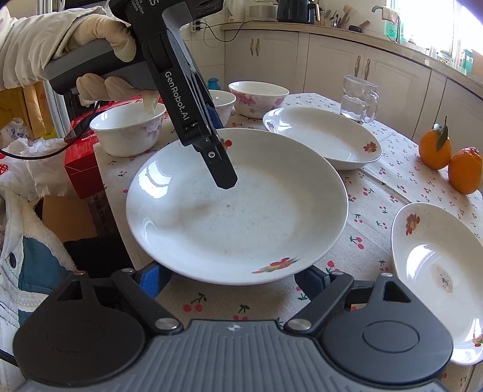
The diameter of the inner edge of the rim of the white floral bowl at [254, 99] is 10.1 centimetres.
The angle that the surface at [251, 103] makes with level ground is 74 degrees.
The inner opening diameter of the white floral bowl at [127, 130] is 10.2 centimetres.
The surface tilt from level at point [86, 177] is 87 degrees.
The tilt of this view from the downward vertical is 49 degrees.
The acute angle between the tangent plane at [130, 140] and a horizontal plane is 69 degrees.
